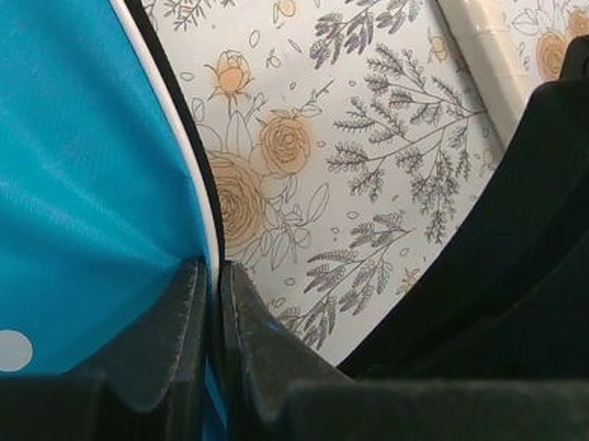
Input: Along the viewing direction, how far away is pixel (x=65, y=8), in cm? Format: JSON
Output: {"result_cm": 13.7}
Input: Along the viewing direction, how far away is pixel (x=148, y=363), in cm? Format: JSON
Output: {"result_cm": 8.3}
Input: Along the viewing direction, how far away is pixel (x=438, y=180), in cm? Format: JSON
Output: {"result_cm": 32.2}
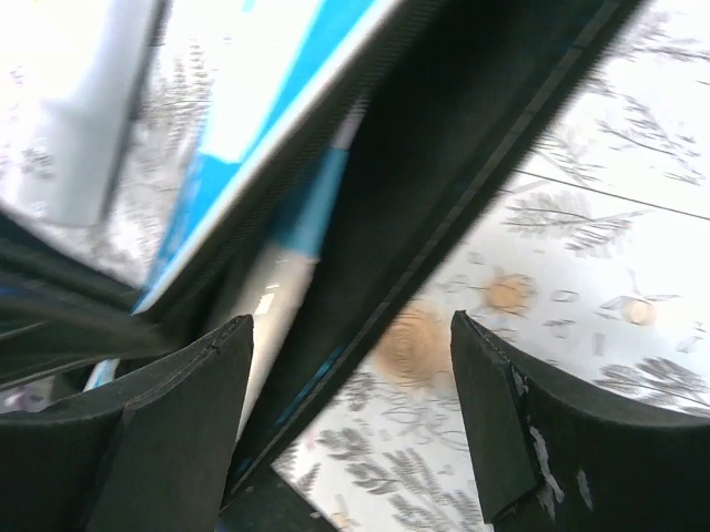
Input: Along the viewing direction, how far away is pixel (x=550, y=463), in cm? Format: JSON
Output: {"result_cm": 7.4}
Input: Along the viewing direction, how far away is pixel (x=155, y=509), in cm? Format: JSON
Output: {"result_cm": 7.8}
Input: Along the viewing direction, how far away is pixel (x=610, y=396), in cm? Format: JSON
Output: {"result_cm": 8.3}
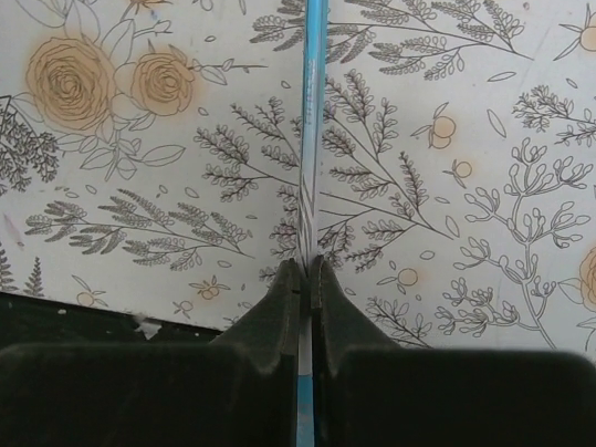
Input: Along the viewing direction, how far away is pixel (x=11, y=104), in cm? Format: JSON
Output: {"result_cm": 19.5}
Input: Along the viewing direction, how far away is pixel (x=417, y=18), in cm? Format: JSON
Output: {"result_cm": 16.8}
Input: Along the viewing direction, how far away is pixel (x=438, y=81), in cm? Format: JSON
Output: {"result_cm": 17.4}
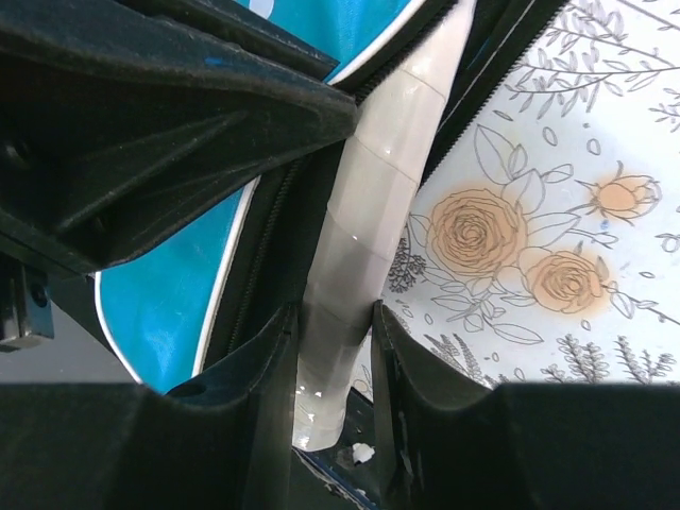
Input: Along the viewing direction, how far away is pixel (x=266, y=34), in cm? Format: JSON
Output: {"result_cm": 9.6}
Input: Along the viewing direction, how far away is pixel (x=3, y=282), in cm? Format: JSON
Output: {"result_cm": 8.8}
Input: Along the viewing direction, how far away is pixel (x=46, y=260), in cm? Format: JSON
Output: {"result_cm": 9.0}
